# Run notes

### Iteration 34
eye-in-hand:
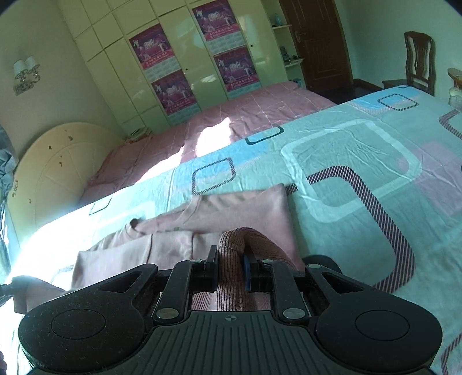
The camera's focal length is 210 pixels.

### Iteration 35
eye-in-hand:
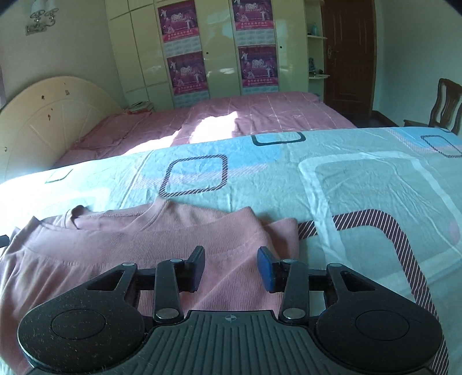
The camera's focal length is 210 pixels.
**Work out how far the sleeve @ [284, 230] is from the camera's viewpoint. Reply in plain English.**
8.8 inches.

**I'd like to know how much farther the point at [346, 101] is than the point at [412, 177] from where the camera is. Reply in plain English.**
By about 88.4 inches.

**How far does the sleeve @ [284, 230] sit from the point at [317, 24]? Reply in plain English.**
~112.9 inches

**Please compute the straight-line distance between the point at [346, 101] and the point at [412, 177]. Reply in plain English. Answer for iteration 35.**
My estimate is 115.6 inches.

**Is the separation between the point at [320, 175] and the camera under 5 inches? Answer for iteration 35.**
No

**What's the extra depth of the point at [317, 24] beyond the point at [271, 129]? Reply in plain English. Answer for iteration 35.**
About 33.1 inches further away.

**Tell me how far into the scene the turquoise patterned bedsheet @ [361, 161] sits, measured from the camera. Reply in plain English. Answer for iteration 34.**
About 14.1 inches from the camera.

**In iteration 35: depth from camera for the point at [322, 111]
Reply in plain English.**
Close to 44.3 inches.

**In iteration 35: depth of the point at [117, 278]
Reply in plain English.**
Somewhere near 3.1 inches.

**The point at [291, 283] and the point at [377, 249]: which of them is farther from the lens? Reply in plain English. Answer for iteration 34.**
It would be the point at [377, 249].

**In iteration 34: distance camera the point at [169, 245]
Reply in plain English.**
Close to 14.7 inches.

